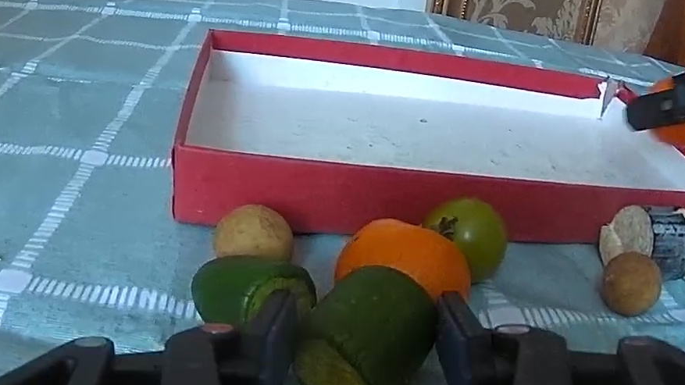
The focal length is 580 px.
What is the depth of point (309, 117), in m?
0.339
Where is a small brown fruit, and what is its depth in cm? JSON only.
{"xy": [629, 279], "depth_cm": 20.9}
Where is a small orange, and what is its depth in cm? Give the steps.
Pixel: (416, 251)
Edge pixels: (345, 245), (469, 271)
Size in the image = sqrt((469 - 345)**2 + (271 - 245)**2) = 127 px
True size ~ 3.8 cm
Distance from the camera = focal length * true size / size in the image = 580 * 3.8 / 127 = 17.4 cm
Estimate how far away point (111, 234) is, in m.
0.210
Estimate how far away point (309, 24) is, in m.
0.584
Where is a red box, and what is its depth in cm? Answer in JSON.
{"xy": [338, 134], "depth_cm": 32.3}
